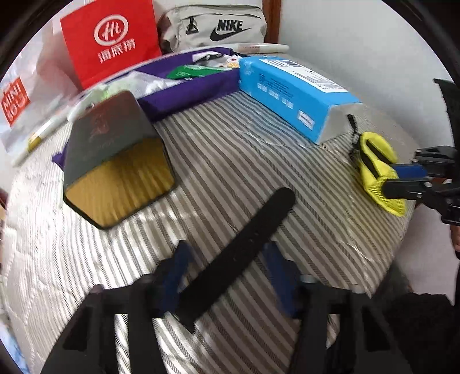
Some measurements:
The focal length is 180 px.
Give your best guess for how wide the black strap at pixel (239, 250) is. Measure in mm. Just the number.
22
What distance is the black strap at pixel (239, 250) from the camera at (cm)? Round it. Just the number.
12
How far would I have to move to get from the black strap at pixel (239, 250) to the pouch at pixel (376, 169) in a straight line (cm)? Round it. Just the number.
14
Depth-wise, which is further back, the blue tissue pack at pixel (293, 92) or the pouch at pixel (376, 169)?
blue tissue pack
